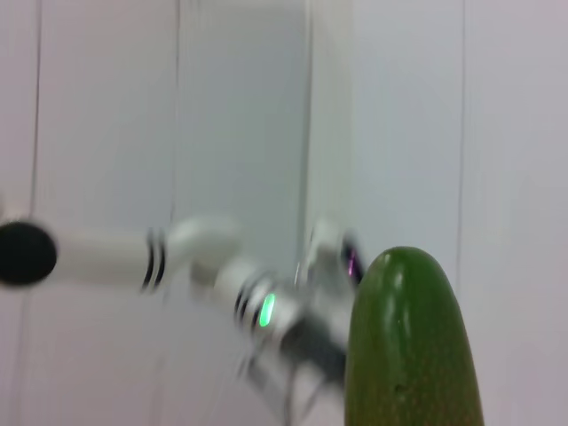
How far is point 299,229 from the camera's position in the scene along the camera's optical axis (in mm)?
1550

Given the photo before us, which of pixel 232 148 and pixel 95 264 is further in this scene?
pixel 232 148

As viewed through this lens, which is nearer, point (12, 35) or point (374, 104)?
point (374, 104)

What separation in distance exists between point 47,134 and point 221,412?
34.97 inches

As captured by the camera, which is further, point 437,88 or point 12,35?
point 12,35

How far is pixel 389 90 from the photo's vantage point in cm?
101.1

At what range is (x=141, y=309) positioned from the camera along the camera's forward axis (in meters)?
1.469

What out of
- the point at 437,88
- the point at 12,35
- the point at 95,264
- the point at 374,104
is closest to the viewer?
the point at 95,264

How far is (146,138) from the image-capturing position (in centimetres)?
147.7

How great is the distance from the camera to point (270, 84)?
153.1 cm

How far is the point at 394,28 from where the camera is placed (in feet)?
3.272

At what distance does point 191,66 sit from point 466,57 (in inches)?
35.94

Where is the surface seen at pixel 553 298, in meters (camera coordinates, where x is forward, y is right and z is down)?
(0.598, 0.290, 0.093)

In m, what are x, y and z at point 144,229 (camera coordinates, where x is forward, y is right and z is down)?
(1.471, -0.398, 0.040)

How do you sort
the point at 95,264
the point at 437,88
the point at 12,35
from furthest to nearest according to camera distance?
the point at 12,35 → the point at 437,88 → the point at 95,264

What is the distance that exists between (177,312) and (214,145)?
47.4 centimetres

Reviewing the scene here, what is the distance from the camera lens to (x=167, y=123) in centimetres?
148.7

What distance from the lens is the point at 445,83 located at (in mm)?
828

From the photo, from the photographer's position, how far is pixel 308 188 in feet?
4.852

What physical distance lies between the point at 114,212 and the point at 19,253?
38.83 inches

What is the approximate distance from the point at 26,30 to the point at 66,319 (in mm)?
768

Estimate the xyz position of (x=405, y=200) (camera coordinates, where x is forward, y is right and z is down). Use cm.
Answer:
(93.3, 20.0, -2.5)

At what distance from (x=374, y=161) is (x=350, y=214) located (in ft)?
0.514
